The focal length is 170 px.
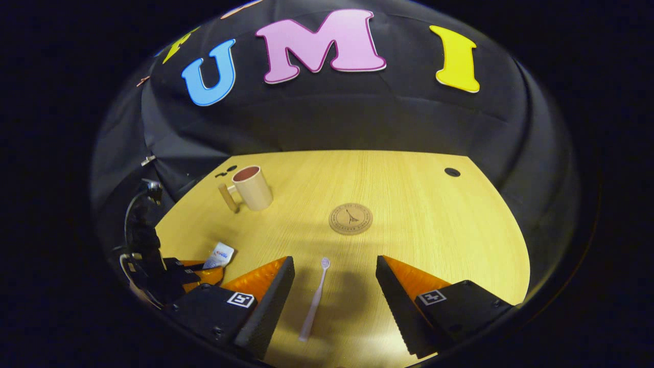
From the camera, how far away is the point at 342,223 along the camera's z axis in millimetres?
318

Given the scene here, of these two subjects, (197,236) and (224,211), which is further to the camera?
(224,211)

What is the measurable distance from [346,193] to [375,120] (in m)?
0.278

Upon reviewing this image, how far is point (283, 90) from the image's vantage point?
40.6 cm

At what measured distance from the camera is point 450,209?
0.956 feet

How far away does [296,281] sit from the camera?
22.6 centimetres

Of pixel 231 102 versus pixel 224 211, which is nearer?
pixel 224 211

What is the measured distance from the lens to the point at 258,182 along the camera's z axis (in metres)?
0.347

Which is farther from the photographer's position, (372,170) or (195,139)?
(195,139)

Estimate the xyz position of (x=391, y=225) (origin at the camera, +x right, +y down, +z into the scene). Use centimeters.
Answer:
(12.1, 8.0, 29.5)

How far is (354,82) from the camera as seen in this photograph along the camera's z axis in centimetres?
36.4

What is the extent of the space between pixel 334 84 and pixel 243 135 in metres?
0.421

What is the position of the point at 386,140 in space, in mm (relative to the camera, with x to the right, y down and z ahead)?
(194, -183, 506)

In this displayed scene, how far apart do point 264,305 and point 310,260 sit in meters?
0.201

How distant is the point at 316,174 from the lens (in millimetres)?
476

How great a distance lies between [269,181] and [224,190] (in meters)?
0.169

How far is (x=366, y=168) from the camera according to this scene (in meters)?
0.469

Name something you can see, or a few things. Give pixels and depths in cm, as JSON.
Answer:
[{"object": "small tower motif", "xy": [350, 219], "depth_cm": 32.3}]
